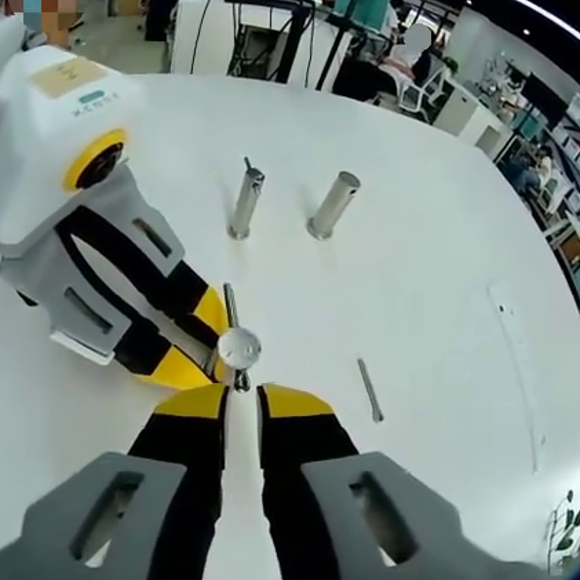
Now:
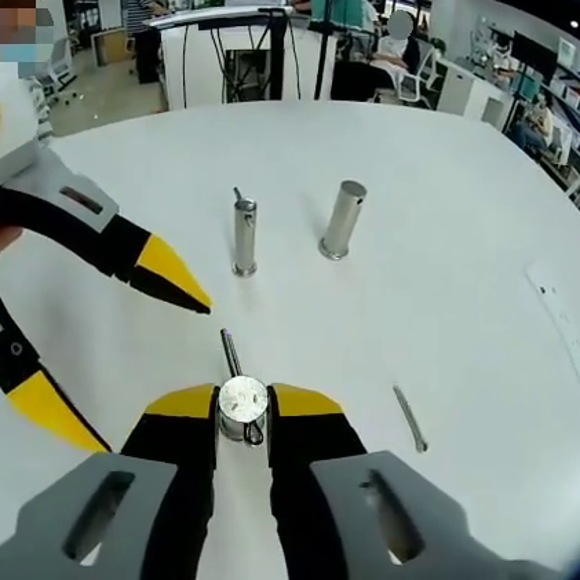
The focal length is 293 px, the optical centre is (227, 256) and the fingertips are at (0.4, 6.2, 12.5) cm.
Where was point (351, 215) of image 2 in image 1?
[343, 203]
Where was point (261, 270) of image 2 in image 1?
[251, 236]
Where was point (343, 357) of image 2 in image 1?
[317, 326]
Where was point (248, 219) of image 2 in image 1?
[255, 187]
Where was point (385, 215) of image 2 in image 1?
[372, 210]
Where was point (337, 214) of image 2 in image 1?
[330, 199]
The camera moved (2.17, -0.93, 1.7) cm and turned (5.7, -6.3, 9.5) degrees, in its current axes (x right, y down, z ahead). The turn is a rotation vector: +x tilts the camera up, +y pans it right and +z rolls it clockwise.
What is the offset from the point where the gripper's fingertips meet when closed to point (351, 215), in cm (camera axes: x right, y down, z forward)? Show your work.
Same point in image 1: (343, 203)
Lens distortion: small
Corrected for the turn = (343, 203) rotated by (-5.7, 6.3, -9.5) degrees = (371, 209)
Shift in x = 371 − 351 = 20 px
Pixels from centre = 371 − 227 = 144 px
Depth = (focal length × move right − pixels from centre × move ahead) / shift = (293 × 2.17 − 144 × 1.7) / 20 = (635.81 − 244.8) / 20 = 391.01 / 20 = 19.6 cm
Right of the camera ≈ 9.0 cm
Down from the camera ≈ -3.0 cm
Offset = (right, down, depth) − fingertips = (9.0, -3.0, 19.6) − (0.4, 6.2, 12.5) = (8.6, -9.2, 7.1) cm
If I closed now, would that point be between the fingertips? no
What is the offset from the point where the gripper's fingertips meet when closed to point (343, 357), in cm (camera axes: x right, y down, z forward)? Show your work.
Same point in image 1: (317, 326)
Lens distortion: too large to triangulate
Depth by eye ≈ 17.3 cm
Right of the camera ≈ 7.6 cm
Down from the camera ≈ 6.6 cm
Offset = (right, down, depth) − fingertips = (7.6, 6.6, 17.3) − (0.4, 6.2, 12.5) = (7.2, 0.4, 4.8) cm
If I closed now, would that point be between the fingertips? no
